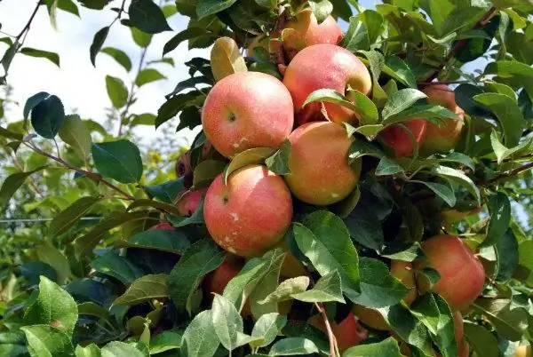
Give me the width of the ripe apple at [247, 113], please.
7.9 centimetres
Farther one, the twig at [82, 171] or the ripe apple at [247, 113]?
the twig
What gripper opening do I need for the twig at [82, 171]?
0.5 centimetres
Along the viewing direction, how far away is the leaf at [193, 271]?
84.7 centimetres
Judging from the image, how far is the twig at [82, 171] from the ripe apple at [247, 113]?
24.4 centimetres
